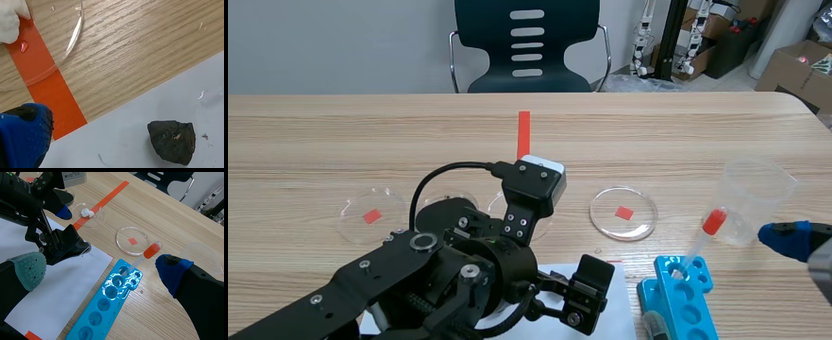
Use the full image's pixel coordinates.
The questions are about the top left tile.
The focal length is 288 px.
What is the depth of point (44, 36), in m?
0.164
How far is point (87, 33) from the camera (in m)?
0.167
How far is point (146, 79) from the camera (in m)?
0.166
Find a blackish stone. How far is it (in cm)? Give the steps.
Location: (173, 141)
Edges: (171, 121), (171, 161)
Apparent size = 161 - 121 = 40 px
Actual size ~ 2.1 cm
Distance from the camera = focal length * actual size / apparent size = 288 * 2.1 / 40 = 15.1 cm
